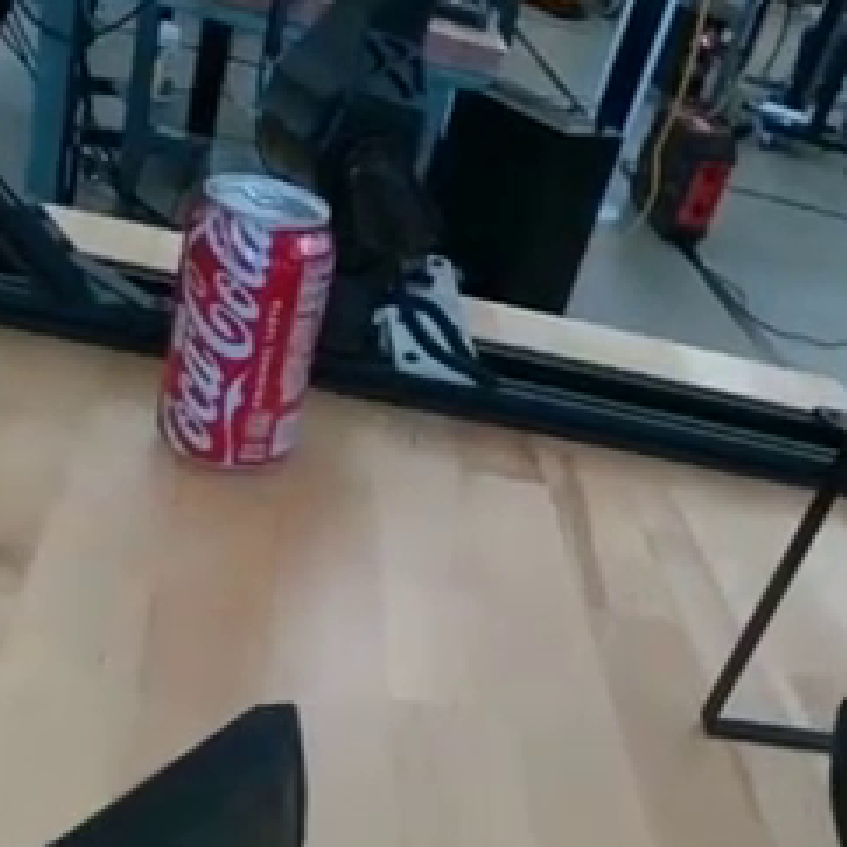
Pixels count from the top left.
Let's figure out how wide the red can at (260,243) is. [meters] 0.064
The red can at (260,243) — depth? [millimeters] 484
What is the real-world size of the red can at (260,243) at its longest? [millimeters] 131
